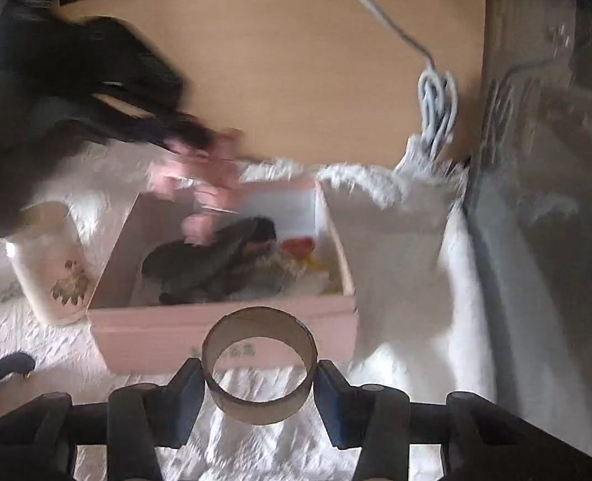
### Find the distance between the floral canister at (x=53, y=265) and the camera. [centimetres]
Estimated at 30.3 centimetres.

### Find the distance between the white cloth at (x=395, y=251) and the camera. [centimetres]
Estimated at 39.7 centimetres.

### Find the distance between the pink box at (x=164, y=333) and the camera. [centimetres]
Estimated at 26.6 centimetres.

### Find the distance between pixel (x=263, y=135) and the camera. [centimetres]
Estimated at 44.4 centimetres.

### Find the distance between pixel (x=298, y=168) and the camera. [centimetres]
Estimated at 42.4 centimetres.

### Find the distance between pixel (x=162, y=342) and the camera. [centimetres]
Estimated at 27.2 centimetres.

